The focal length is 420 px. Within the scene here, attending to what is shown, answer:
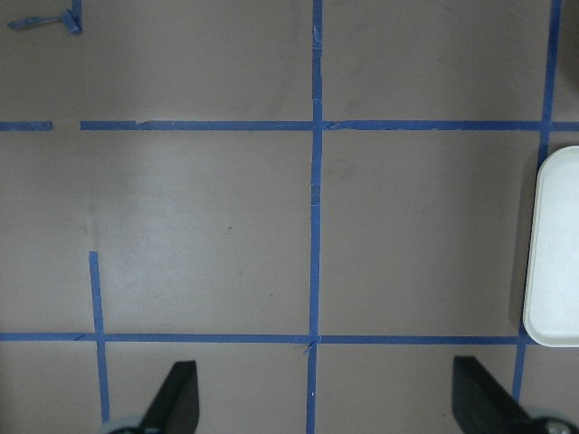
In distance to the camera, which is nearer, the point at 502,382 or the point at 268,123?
the point at 268,123

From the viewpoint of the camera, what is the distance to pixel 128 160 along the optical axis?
0.449 metres

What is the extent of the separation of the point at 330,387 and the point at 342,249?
167 mm

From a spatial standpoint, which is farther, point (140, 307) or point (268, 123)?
point (140, 307)

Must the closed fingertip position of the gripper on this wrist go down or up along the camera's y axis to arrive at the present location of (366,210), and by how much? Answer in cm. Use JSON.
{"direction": "up", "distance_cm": 6.5}

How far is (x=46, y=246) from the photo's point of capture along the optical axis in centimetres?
46.7

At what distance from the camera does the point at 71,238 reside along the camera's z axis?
1.525ft

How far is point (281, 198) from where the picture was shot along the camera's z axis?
455mm

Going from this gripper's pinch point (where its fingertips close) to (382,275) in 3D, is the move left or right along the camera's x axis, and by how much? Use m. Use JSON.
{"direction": "right", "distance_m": 0.089}

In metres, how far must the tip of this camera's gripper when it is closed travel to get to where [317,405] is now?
0.375

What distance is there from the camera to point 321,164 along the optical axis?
1.470 feet

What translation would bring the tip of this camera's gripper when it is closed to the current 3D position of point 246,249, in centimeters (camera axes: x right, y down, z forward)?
(-6.1, -2.2, 30.5)

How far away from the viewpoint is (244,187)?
1.488ft

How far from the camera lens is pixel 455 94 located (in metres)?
0.433

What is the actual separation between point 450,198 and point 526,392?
25.2cm

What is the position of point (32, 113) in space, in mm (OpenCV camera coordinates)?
(-273, -109, 441)

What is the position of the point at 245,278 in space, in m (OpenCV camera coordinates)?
(-0.051, 0.068, 0.471)

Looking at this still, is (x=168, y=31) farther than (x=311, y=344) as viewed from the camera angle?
No

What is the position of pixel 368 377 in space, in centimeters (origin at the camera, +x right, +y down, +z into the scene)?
(9.0, 18.7, 49.0)

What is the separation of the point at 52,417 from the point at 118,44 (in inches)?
17.32

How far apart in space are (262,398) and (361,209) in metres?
0.251

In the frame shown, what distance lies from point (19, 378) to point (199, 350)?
22.0 cm

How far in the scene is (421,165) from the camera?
44.7cm

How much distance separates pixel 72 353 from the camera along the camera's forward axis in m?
0.490

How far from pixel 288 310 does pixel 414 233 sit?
165mm
